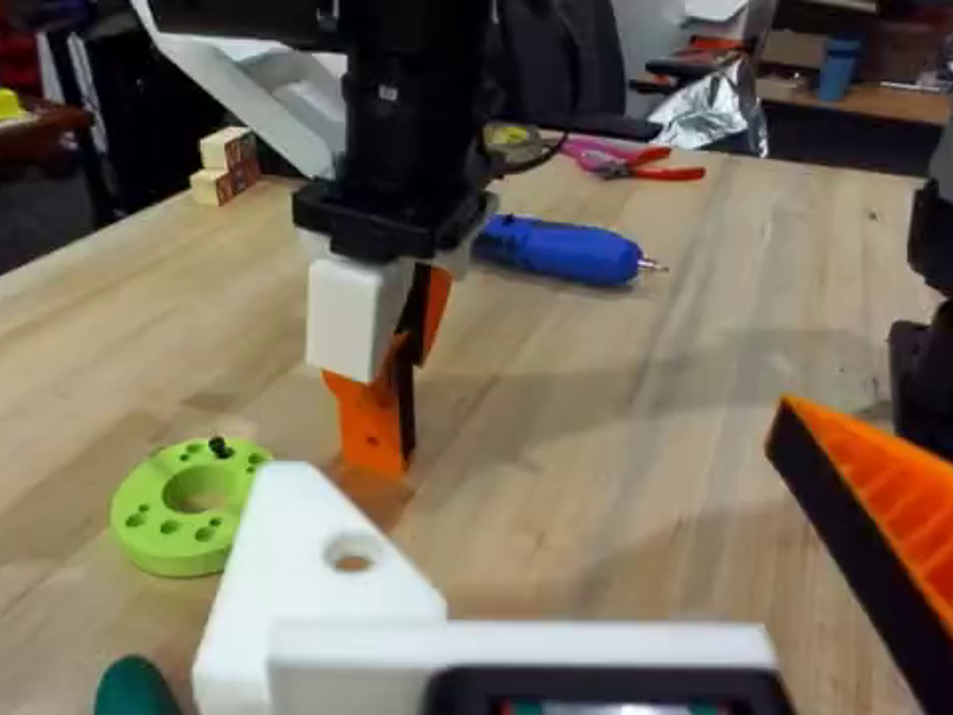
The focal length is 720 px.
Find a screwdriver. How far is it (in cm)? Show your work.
Pixel: (580, 255)
Edges: (565, 279), (577, 225)
Span in the image = √((577 - 565)² + (279 - 225)²) = 55 px
Actual span ≈ 4.5 cm
Depth = focal length × actual span / span in the image = 720 × 4.5 / 55 = 58.9 cm
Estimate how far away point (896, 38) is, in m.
1.742
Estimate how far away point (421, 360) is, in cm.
39.1
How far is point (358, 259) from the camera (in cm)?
29.9
